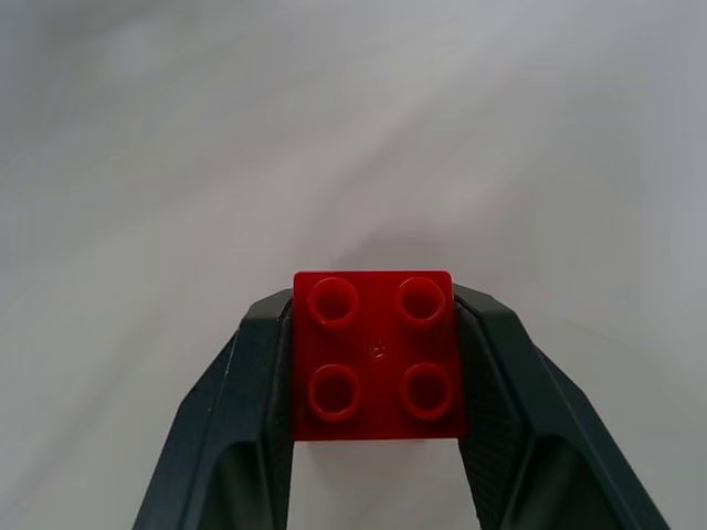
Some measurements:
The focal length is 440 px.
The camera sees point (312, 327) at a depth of 8 centimeters.
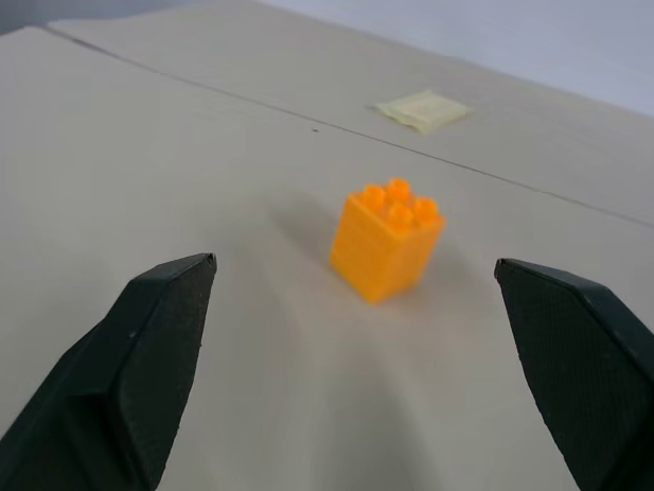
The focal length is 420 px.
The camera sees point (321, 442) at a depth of 12 centimeters.
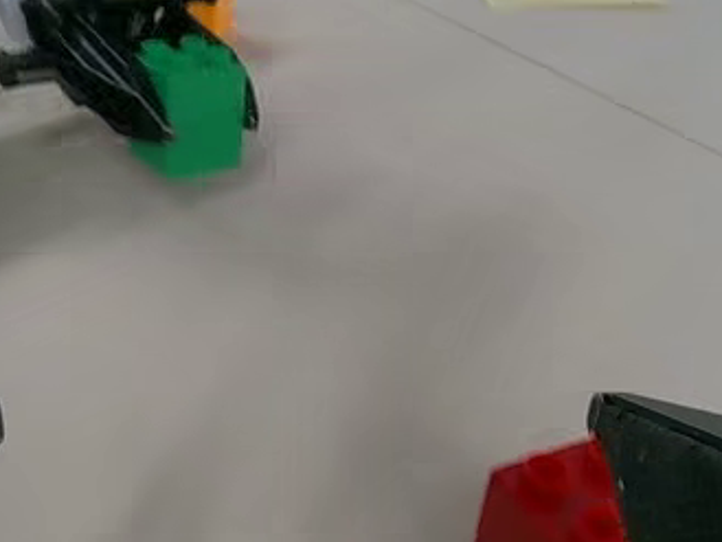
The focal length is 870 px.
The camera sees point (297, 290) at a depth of 29 centimeters.
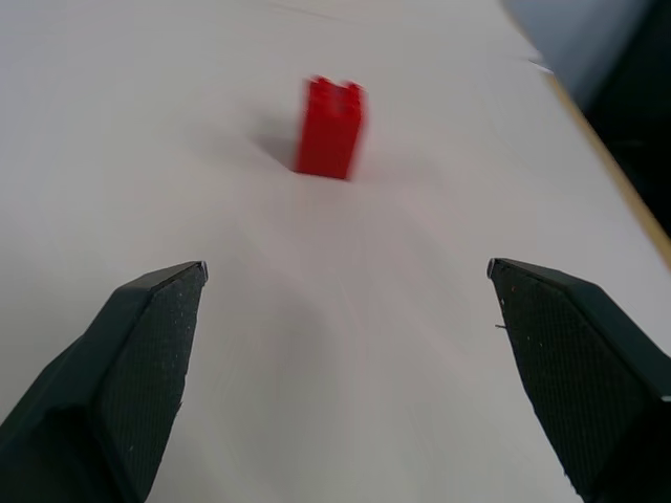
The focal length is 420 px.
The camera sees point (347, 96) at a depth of 21 centimeters.
